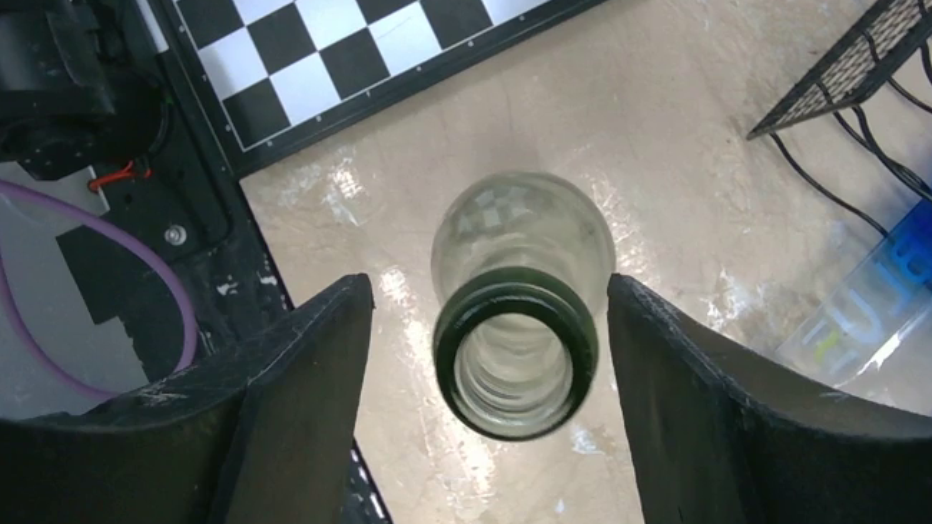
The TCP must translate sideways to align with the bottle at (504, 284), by 0.4 cm right.
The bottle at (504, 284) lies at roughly 11.6 cm from the camera.
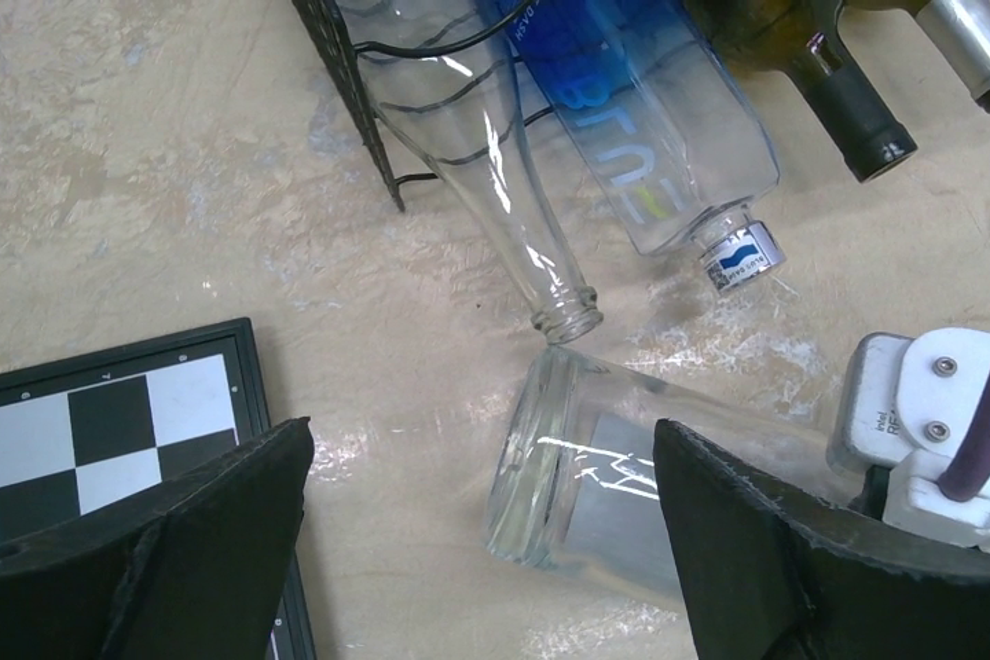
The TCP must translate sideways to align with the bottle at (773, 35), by 14.3 cm right.
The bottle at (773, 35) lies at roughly 30.4 cm from the camera.
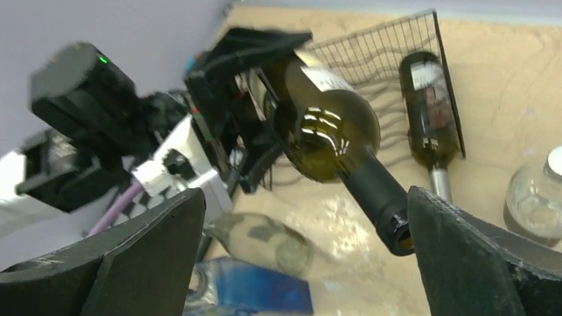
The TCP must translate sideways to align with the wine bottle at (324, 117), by 1.4 cm right.
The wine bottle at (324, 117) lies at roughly 26.9 cm from the camera.
